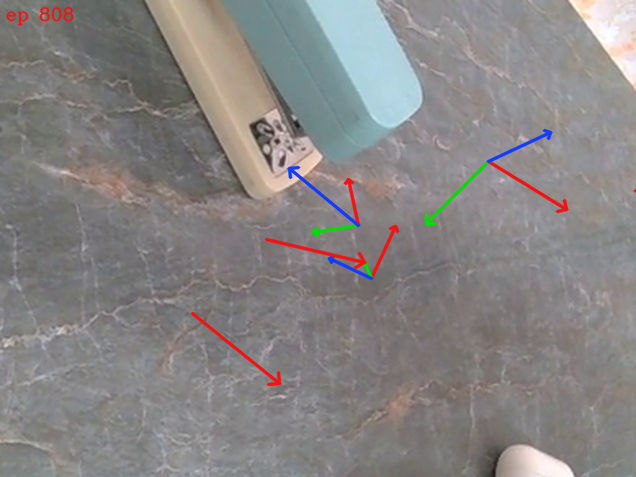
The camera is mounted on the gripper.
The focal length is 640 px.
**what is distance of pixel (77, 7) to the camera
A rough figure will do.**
8 inches

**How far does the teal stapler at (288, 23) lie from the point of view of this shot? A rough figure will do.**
8 inches

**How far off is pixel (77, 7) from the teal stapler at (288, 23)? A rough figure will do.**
3 inches

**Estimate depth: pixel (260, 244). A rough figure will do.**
10 inches

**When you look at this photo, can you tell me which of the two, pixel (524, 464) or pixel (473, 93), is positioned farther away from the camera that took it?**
Pixel (473, 93)

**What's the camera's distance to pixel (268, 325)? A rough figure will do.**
10 inches

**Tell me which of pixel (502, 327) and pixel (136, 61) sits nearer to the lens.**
Pixel (136, 61)

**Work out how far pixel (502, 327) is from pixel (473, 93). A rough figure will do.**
5 inches

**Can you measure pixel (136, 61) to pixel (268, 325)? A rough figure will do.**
4 inches

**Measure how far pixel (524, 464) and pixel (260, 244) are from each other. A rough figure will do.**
7 inches

